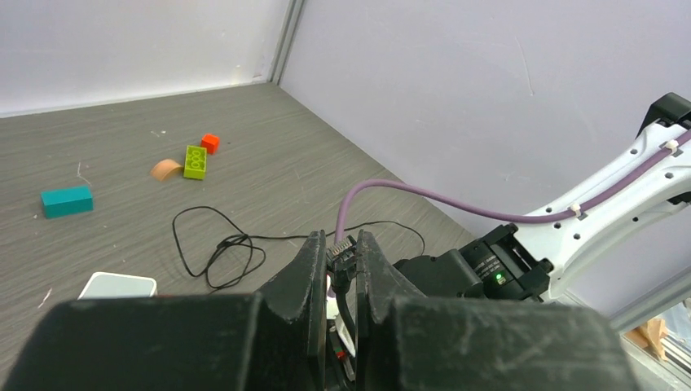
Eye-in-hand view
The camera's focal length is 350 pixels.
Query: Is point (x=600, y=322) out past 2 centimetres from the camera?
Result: yes
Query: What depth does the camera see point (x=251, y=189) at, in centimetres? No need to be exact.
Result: Depth: 63 centimetres.
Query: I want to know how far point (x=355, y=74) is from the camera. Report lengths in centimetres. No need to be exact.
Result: 87 centimetres.
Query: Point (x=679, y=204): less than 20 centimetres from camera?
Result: no
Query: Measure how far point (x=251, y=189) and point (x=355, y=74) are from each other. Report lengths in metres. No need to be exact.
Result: They're about 0.42 metres apart.
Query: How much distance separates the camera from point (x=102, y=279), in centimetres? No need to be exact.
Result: That's 39 centimetres.
